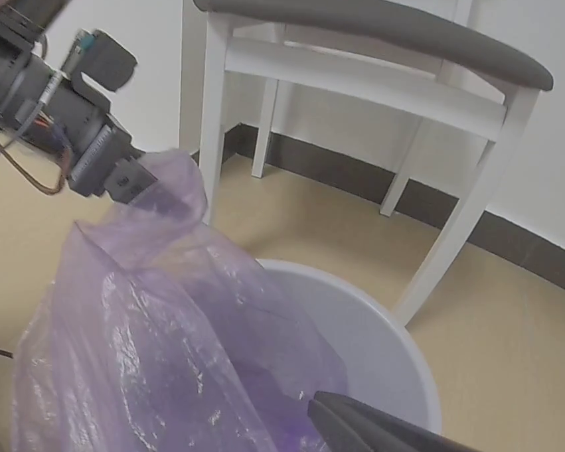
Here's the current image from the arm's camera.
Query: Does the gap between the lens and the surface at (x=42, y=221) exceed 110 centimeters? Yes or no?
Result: No.
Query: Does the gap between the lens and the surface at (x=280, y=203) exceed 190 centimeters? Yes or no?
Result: No.
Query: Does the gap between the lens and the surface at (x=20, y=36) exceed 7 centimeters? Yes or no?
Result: Yes.
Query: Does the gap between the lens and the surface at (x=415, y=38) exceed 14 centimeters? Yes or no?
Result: Yes.
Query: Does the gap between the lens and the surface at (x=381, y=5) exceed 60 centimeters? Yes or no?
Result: No.
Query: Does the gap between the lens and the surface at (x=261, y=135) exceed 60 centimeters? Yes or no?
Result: Yes.
